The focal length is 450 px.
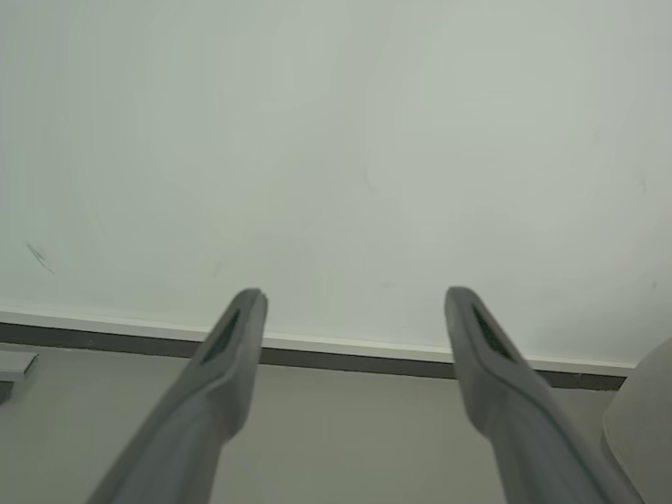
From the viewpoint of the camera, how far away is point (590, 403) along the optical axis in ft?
2.752

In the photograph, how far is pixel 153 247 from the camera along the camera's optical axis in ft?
2.226

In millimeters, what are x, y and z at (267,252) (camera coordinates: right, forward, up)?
(-106, 696, 0)

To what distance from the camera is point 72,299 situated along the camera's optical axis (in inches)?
28.07

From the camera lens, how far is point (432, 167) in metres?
0.647

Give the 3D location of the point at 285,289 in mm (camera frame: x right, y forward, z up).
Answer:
(-82, 729, -62)

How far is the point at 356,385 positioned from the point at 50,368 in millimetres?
500

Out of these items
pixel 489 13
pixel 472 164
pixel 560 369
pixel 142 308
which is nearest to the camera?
pixel 489 13

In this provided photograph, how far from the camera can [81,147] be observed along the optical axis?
1.980ft

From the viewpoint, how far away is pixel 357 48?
22.35 inches

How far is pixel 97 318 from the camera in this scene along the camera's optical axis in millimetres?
727

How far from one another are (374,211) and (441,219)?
0.105m

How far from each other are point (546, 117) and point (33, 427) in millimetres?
838

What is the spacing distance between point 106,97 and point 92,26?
83mm

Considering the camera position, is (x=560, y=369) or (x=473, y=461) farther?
(x=560, y=369)

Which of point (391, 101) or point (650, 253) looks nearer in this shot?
point (391, 101)

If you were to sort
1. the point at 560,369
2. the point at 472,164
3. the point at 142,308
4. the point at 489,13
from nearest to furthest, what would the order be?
the point at 489,13, the point at 472,164, the point at 142,308, the point at 560,369

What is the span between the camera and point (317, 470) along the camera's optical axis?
63.2cm

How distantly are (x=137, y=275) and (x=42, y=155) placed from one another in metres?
0.211

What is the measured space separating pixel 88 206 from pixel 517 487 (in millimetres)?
697

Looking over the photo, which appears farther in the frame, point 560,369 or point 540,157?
point 560,369

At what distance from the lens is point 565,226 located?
706 mm

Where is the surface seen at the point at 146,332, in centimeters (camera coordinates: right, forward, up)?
(-31.2, 73.6, -13.3)
